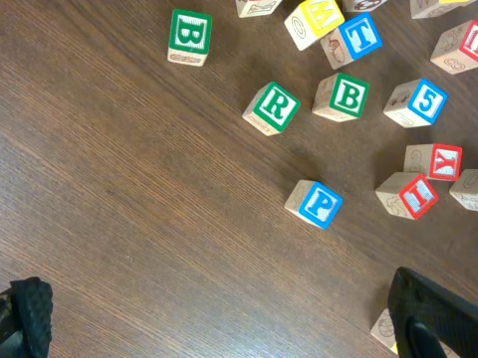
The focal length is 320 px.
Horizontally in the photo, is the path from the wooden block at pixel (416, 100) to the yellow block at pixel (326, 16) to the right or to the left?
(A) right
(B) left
B
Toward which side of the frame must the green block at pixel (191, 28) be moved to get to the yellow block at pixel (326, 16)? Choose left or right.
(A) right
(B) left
A
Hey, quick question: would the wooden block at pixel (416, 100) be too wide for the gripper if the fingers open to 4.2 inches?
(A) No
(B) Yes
A
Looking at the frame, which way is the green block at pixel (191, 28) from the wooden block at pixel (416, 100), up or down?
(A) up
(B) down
A
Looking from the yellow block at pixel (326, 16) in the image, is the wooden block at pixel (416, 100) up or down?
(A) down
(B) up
A
